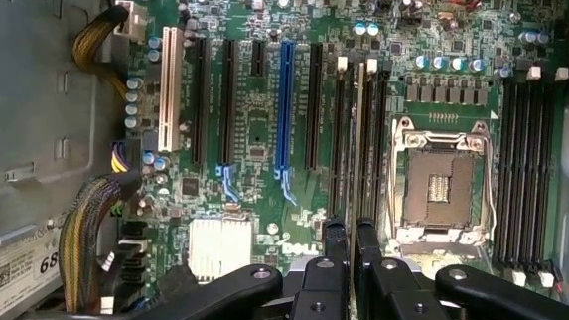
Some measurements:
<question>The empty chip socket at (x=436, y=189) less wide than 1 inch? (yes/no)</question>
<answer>No</answer>
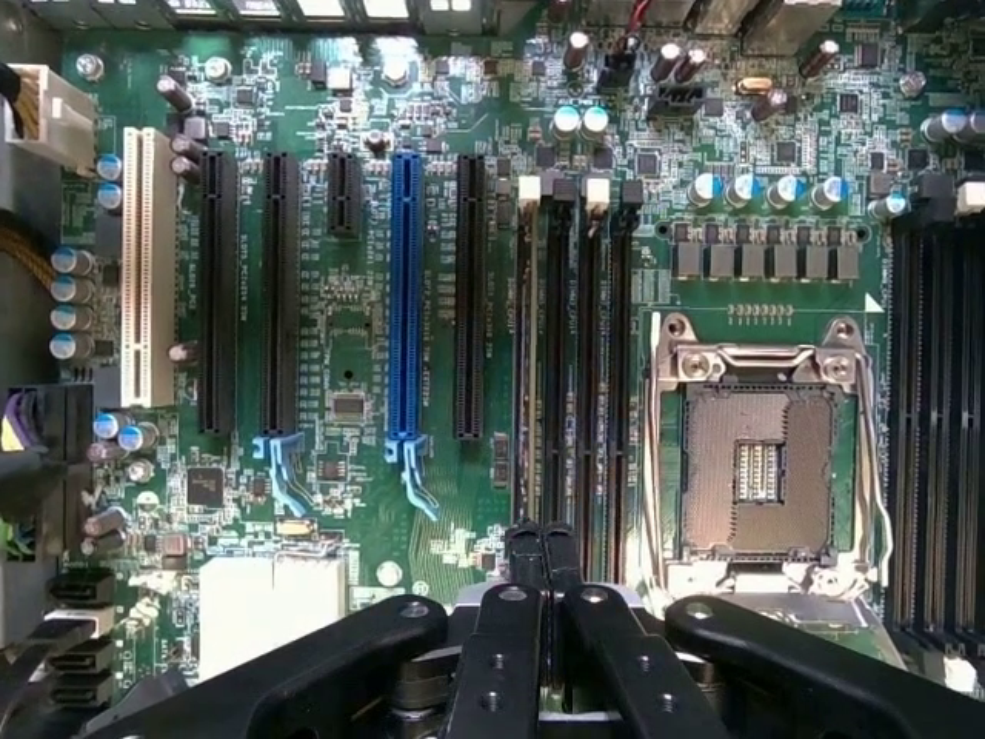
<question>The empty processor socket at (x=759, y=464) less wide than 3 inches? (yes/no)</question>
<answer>Yes</answer>
